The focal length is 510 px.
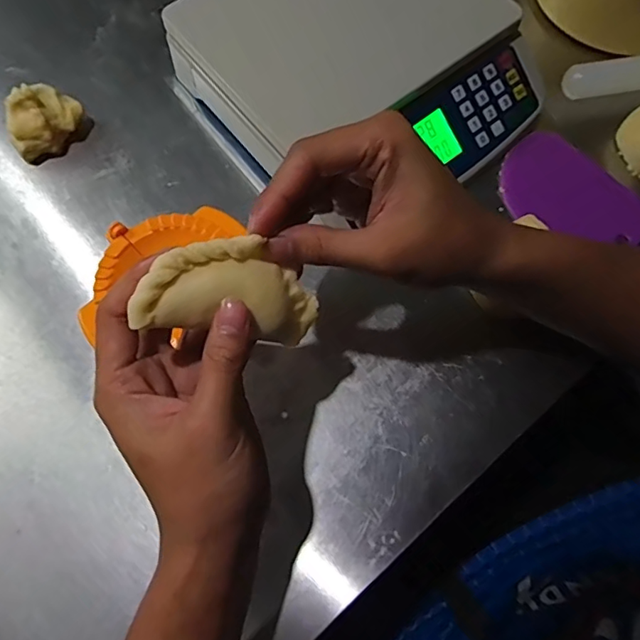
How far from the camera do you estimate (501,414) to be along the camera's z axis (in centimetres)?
34.0

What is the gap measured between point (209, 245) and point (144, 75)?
28.9 cm

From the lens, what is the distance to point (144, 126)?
0.425 metres

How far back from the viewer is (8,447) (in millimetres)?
336

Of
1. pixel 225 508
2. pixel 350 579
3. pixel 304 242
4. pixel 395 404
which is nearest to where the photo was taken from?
pixel 225 508

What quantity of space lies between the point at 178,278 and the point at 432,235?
0.386 ft

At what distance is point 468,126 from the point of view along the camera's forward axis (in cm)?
39.1

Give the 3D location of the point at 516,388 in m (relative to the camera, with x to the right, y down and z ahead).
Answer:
(0.132, 0.046, 0.346)

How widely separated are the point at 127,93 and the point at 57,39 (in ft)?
0.297

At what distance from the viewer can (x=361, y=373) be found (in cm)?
35.1

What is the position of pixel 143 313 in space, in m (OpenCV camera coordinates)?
(-0.077, -0.003, 0.224)

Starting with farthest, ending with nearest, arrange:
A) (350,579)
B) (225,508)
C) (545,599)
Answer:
1. (545,599)
2. (350,579)
3. (225,508)

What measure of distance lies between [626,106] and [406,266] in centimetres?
30.0

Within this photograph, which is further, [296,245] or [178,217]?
[178,217]

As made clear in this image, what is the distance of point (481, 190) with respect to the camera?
0.420 metres

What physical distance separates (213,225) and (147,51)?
0.642ft

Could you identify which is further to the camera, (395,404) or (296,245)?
(395,404)

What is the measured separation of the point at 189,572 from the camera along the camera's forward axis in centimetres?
22.5

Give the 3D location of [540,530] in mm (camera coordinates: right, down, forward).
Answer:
(230, 220, 536)

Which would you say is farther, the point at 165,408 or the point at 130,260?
the point at 130,260

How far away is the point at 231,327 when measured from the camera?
0.761 feet

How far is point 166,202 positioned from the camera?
40.2cm

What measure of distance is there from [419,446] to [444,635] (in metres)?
0.286
